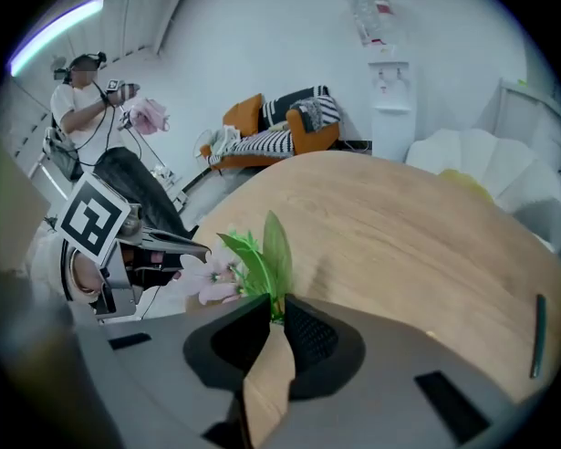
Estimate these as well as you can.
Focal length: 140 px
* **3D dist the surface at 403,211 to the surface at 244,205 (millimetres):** 310
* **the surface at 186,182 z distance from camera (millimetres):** 2181
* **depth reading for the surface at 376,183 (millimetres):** 215
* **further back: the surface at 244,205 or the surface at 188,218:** surface at 188,218
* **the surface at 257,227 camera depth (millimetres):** 253
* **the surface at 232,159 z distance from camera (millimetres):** 1410
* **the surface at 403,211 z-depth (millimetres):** 164
